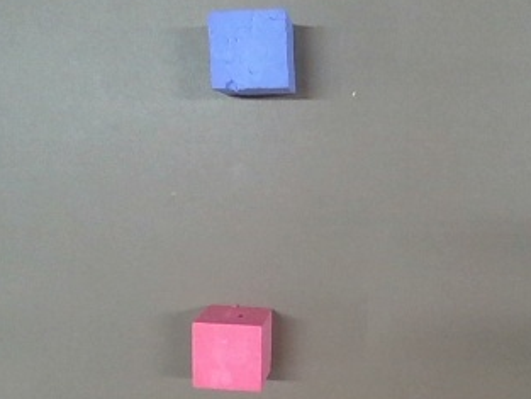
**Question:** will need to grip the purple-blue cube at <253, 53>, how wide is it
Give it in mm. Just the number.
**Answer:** 66

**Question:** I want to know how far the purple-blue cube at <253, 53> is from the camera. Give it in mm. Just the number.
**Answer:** 512

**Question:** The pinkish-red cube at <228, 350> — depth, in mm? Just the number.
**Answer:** 560

